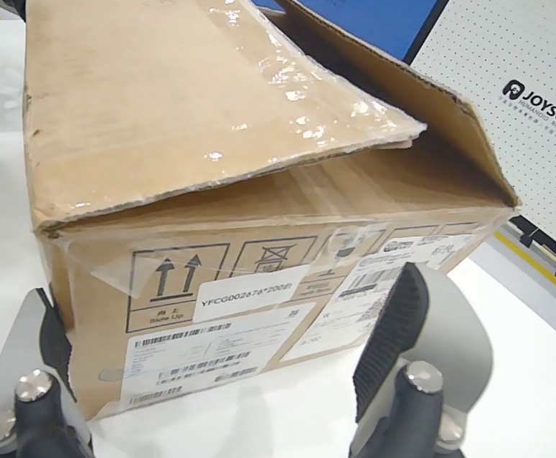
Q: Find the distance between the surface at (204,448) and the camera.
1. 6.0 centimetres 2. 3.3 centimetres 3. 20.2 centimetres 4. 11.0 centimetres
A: 3
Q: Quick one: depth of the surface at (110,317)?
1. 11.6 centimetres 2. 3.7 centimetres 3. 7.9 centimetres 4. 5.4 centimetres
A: 1
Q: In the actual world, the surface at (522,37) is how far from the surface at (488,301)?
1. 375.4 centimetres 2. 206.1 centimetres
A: 2
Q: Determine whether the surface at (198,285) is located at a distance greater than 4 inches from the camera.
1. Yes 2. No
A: 1
